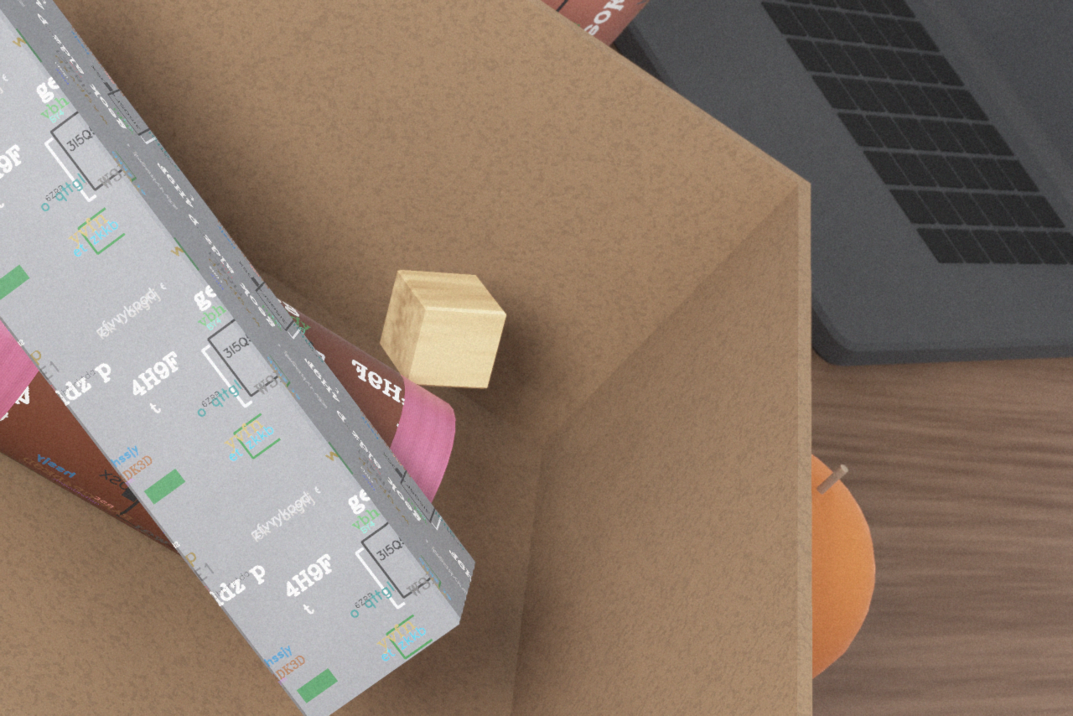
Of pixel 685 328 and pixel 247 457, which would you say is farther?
pixel 685 328

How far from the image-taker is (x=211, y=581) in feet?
1.924

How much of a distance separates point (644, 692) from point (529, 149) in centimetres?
16.5

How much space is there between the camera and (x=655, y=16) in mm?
1014

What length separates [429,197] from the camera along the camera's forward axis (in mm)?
760

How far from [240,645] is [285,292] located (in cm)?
13.7

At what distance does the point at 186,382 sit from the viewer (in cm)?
57.9

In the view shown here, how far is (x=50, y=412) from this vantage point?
0.632m

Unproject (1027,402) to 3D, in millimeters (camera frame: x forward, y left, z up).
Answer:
(1027, -181, -16)

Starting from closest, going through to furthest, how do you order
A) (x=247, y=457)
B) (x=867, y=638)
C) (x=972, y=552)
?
(x=247, y=457), (x=867, y=638), (x=972, y=552)

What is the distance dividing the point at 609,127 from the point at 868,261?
0.272 meters

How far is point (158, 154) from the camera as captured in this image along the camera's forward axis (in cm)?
61.0

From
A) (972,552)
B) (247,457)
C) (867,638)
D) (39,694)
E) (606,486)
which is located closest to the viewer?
(247,457)

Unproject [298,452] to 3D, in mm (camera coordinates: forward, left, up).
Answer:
(580, 50, -20)

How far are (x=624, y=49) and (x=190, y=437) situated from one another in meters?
0.452

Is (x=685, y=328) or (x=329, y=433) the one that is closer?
(x=329, y=433)

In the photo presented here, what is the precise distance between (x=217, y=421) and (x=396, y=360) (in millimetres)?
124

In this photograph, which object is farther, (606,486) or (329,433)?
(606,486)

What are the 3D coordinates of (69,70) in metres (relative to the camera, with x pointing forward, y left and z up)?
(0.587, 0.099, 0.061)

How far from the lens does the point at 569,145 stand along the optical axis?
74.6 centimetres

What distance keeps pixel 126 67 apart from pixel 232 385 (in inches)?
7.45

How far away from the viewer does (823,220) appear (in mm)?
992

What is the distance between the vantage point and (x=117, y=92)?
2.012 feet
